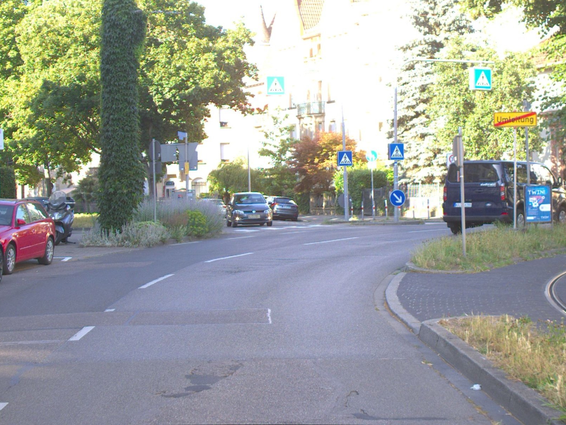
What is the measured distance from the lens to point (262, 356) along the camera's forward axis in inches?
452

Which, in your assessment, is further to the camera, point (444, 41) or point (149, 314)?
point (444, 41)

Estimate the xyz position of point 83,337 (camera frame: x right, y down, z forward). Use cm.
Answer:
(-218, 136, 1318)

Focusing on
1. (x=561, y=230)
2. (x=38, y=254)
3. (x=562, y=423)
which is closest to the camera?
(x=562, y=423)

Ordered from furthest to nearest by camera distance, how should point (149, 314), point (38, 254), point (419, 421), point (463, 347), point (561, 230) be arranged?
point (561, 230)
point (38, 254)
point (149, 314)
point (463, 347)
point (419, 421)

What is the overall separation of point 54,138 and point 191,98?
429 inches

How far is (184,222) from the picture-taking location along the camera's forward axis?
3402 centimetres

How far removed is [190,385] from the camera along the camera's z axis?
9.98m

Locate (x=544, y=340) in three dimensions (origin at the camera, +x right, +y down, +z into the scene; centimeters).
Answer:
(243, 118, 1130)

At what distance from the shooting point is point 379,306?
15782mm

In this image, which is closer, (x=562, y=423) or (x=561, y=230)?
(x=562, y=423)

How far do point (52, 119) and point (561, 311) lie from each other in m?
49.0

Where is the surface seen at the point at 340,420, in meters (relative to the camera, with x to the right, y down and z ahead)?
(0.39, 1.43, 8.40)

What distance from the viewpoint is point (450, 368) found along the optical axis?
1073cm

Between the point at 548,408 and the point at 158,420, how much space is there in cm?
267

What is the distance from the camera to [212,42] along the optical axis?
176 ft

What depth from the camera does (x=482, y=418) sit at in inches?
333

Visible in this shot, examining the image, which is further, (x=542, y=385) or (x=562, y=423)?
(x=542, y=385)

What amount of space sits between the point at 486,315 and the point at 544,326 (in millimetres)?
1374

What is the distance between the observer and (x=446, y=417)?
8454mm

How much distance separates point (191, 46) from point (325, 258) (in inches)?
1278

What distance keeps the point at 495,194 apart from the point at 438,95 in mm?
32486

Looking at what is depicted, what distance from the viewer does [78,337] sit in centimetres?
1322
